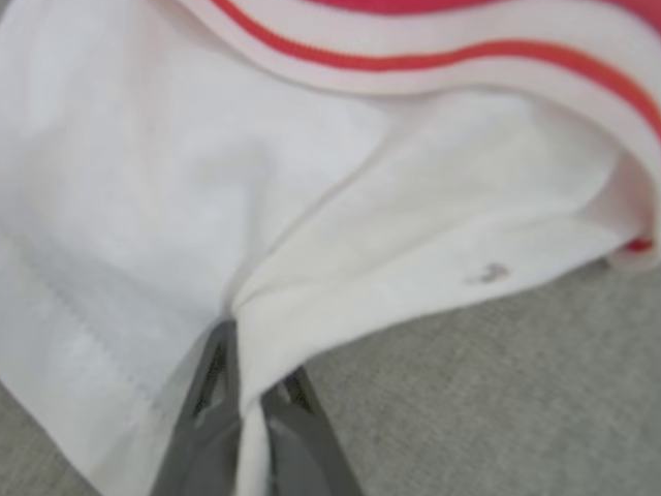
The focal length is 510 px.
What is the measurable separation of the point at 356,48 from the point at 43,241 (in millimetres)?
76

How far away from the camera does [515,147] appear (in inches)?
4.12

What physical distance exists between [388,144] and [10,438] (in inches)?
3.76

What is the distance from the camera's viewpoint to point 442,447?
0.333 ft

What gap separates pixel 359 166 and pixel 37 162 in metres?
0.064

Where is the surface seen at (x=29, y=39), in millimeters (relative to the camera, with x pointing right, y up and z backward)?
(-62, 44, -99)

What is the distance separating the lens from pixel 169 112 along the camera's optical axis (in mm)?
103

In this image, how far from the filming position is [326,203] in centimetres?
10.1

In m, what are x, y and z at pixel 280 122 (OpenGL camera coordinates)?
(-0.010, 0.026, -0.105)

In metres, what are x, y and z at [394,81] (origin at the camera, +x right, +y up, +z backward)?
(0.013, 0.035, -0.110)

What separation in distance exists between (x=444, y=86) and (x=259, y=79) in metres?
0.038

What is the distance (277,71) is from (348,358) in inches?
2.39

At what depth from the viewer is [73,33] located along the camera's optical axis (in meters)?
0.100

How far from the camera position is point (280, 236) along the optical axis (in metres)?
0.099

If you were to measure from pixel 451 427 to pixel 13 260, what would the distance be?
0.092 metres

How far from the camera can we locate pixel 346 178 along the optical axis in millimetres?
104

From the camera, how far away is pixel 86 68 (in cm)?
9.9

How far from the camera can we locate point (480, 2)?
113 millimetres
